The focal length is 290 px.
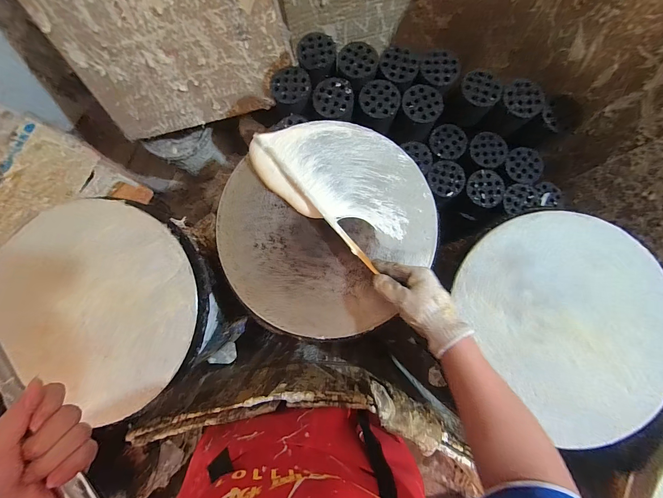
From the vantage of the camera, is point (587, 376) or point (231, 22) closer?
point (587, 376)

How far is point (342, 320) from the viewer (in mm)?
485

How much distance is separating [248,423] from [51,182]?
694mm

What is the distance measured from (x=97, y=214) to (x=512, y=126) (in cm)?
94.6

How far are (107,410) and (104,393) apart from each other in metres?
0.03

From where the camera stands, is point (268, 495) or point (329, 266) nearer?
point (268, 495)

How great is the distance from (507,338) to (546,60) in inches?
33.76

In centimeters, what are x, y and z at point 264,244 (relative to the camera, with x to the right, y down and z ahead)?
(-11.6, -0.7, 49.8)

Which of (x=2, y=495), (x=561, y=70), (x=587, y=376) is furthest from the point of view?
(x=561, y=70)

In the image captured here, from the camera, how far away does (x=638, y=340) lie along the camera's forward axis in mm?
475

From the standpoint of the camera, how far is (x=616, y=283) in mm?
485

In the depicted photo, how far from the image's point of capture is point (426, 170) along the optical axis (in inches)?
30.54

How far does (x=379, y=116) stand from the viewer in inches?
27.30

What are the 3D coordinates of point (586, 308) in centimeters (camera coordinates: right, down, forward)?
(43.1, 10.0, 48.5)

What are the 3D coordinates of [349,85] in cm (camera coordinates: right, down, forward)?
(4.3, -39.9, 69.9)

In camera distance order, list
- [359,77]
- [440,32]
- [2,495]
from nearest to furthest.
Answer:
[2,495] < [359,77] < [440,32]

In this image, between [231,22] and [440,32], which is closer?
[231,22]

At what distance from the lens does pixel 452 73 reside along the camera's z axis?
27.88 inches

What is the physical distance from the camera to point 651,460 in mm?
477

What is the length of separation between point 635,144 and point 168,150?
4.521 ft

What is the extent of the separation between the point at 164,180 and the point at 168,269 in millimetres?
1163

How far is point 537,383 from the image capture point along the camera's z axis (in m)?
0.47

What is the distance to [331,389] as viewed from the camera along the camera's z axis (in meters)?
0.58
